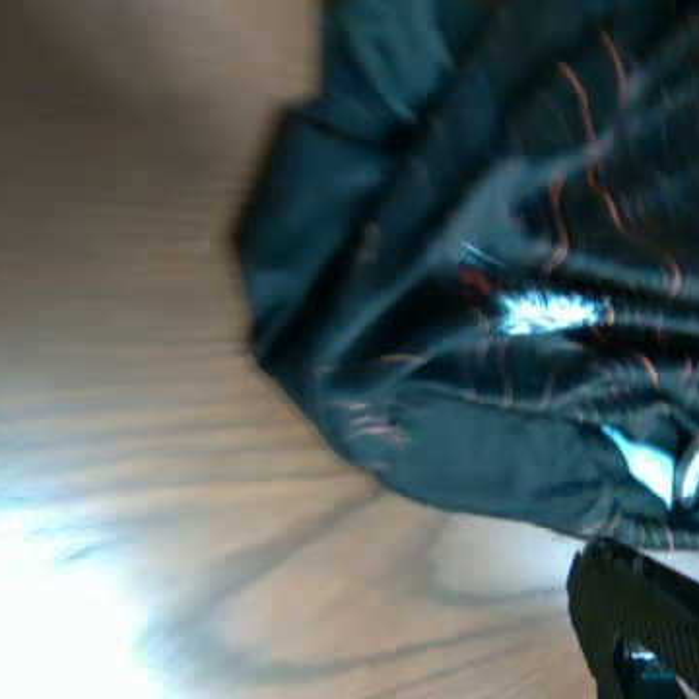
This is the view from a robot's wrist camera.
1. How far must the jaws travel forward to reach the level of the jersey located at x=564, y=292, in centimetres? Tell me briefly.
About 18 centimetres along the axis.
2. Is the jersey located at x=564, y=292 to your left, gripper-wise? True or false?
False
